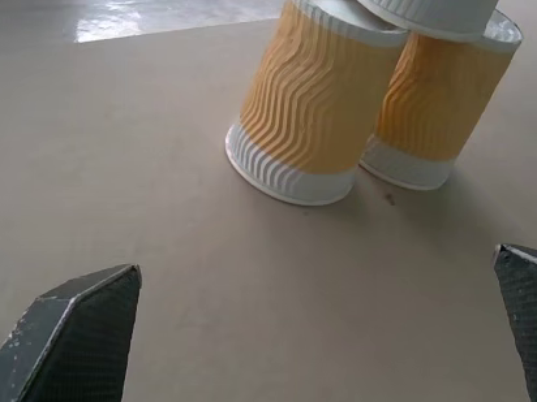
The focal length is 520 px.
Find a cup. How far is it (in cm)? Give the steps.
Position in the image: (299, 137)
Edge pixels: (274, 195), (358, 4)
Size in the image = sqrt((358 - 274)^2 + (195 - 4)^2) = 209 px
Actual size: about 9.3 cm
Distance from the camera = focal length * actual size / size in the image = 520 * 9.3 / 209 = 23.1 cm
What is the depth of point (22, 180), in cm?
21.2
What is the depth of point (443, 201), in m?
0.29
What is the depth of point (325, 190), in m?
0.25
